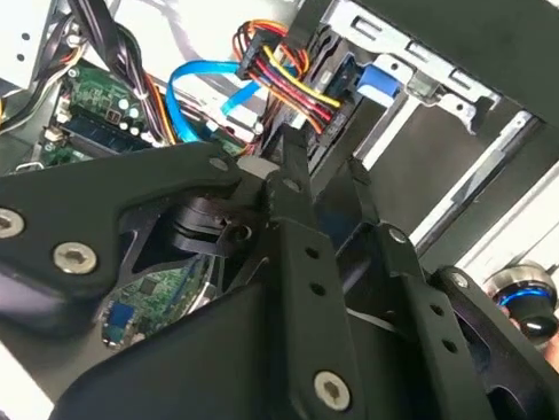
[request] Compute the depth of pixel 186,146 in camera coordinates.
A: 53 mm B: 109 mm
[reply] B
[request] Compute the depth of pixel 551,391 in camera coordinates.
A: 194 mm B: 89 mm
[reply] B
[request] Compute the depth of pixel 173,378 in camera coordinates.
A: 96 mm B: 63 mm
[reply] B
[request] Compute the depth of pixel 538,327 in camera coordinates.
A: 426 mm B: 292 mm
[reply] A
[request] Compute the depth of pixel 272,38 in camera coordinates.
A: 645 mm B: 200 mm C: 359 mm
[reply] B
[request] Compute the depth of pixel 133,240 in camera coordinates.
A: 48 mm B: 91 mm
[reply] B
